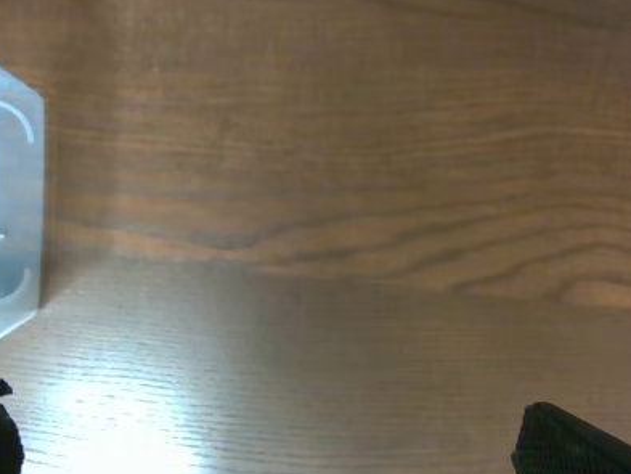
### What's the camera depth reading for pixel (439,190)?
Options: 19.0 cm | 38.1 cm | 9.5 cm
38.1 cm

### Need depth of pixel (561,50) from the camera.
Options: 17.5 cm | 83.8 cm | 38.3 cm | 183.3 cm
38.3 cm

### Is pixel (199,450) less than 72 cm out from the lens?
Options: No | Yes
Yes

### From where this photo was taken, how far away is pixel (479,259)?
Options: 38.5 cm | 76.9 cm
38.5 cm

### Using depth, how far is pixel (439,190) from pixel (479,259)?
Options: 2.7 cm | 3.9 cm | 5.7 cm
5.7 cm

